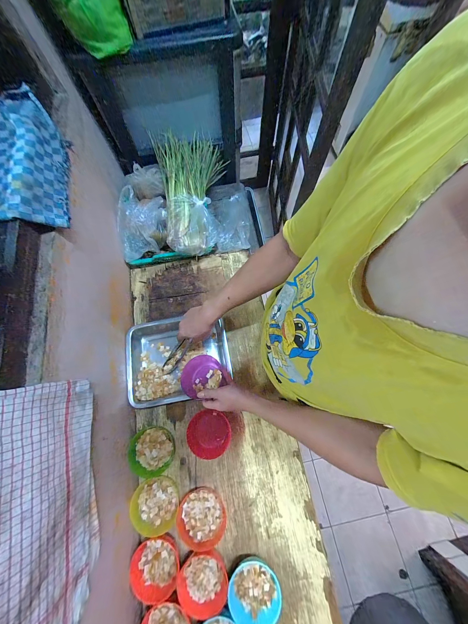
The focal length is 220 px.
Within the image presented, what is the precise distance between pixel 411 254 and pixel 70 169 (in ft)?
2.489

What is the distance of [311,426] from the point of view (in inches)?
15.66

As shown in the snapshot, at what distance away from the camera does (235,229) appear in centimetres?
81.8

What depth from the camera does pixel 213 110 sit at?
94.9 centimetres

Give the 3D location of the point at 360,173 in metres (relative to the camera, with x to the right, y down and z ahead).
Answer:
(0.137, -0.150, 0.238)

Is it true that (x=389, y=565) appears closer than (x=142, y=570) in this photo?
No

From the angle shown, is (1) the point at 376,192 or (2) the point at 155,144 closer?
(1) the point at 376,192

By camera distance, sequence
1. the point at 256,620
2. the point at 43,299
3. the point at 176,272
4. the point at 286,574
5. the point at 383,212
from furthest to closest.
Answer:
the point at 176,272 → the point at 286,574 → the point at 256,620 → the point at 43,299 → the point at 383,212

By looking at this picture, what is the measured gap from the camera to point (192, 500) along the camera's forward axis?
546 mm

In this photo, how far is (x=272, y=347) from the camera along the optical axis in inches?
16.59

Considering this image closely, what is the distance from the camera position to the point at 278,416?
0.439 m

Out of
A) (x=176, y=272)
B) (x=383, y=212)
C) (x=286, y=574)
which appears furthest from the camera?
(x=176, y=272)

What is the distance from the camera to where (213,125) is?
1.034 meters

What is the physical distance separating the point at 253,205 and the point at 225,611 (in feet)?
4.171

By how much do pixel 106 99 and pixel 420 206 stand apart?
974mm

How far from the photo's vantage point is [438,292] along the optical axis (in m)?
0.158

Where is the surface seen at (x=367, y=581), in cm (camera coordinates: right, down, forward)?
(63.9, 129.0, 104.8)

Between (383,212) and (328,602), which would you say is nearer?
(383,212)

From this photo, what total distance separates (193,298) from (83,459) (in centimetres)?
49.8

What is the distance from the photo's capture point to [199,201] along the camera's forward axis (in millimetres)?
791

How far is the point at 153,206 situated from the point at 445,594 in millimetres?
2058

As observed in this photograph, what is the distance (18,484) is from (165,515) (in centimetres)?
37.8

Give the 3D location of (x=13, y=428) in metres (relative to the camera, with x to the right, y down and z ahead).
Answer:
(-0.319, 0.169, 0.317)
